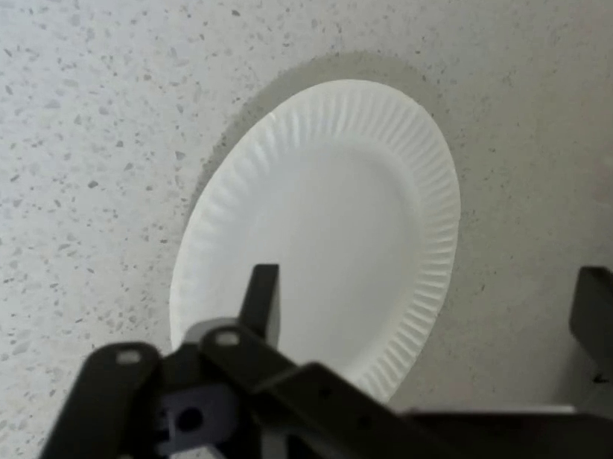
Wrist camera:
Operator: How far is the spot at pixel (416, 457) to the white plate @ (337, 239) (centimeters)? Round it. Answer in a sentence.
Robot: It's about 25 cm.
Operator: Which one's further back, the white plate @ (337, 239) or the spot at pixel (416, 457)? Answer in a sentence.
Robot: The white plate @ (337, 239) is more distant.
Operator: I'm trying to tell which is farther from the camera, the spot at pixel (597, 399) or the spot at pixel (74, 434). Tell me briefly.
Robot: Looks like the spot at pixel (597, 399).
Operator: From the viewpoint of this shot, is the spot at pixel (263, 43) under 10 cm away?
Robot: No.
Operator: Quick one: depth of the spot at pixel (416, 133) (centimeters)? Round it. Tell me briefly.
Robot: 33 cm or so.
Operator: Which sits in front relative to the camera, the spot at pixel (544, 135) or the spot at pixel (353, 393)? Answer in a sentence.
Robot: It's the spot at pixel (353, 393).
